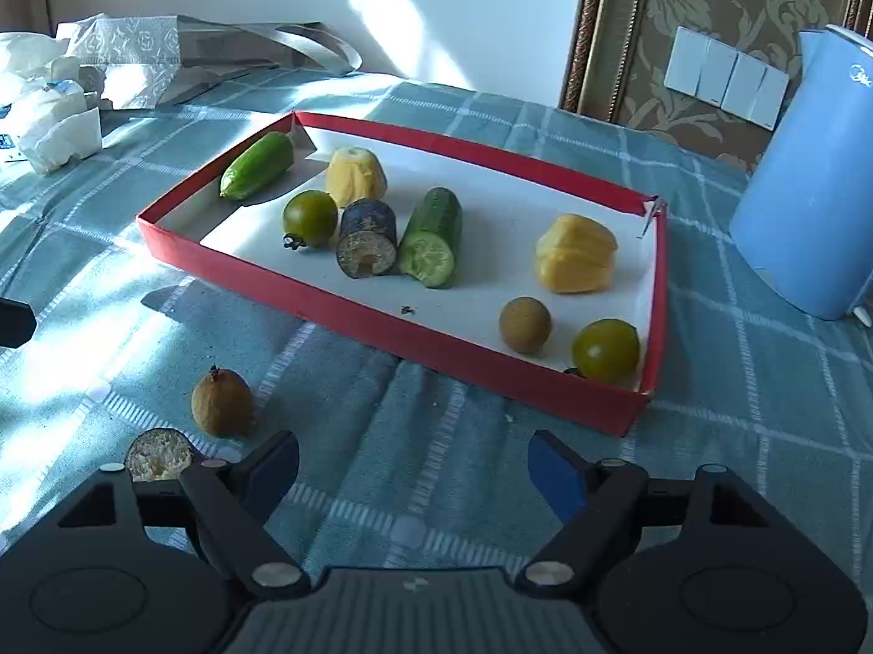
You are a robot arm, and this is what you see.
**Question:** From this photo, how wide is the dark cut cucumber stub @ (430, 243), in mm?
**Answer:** My estimate is 32 millimetres.

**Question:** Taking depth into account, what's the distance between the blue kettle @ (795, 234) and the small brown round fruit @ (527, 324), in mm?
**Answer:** That's roughly 263 millimetres.

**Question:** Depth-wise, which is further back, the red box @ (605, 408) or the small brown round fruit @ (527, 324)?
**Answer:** The small brown round fruit sits farther back.

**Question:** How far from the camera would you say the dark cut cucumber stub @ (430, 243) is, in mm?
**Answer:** About 254 millimetres.

